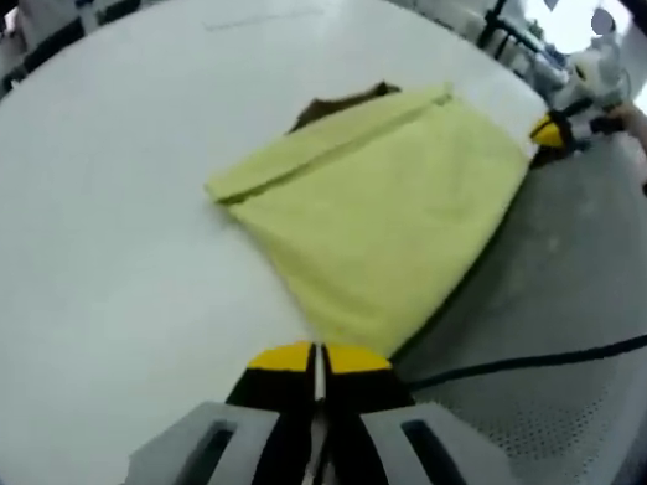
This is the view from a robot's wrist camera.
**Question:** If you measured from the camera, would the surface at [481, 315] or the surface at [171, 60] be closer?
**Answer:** the surface at [481, 315]

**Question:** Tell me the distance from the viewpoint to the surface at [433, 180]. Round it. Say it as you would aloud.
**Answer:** nine inches

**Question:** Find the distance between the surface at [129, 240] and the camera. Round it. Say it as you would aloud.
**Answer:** seven inches

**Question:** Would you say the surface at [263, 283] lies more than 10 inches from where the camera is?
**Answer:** no

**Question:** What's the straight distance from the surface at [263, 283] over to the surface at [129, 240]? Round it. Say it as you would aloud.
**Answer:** five inches

